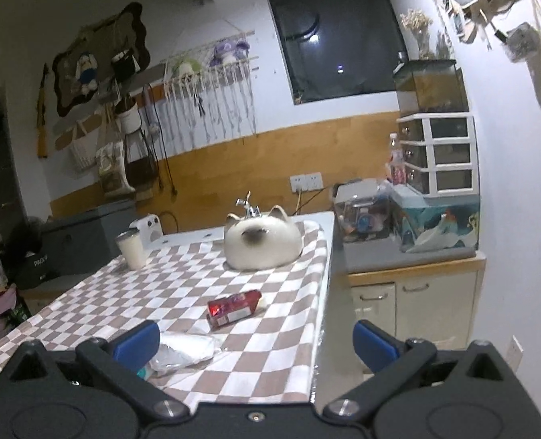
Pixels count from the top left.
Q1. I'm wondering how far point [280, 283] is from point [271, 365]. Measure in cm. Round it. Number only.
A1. 23

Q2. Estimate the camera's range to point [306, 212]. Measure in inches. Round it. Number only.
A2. 64

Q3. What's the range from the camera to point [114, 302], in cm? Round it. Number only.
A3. 60

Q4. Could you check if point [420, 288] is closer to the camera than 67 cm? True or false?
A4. false

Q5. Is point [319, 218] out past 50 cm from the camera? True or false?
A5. true

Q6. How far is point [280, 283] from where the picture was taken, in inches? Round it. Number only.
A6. 21

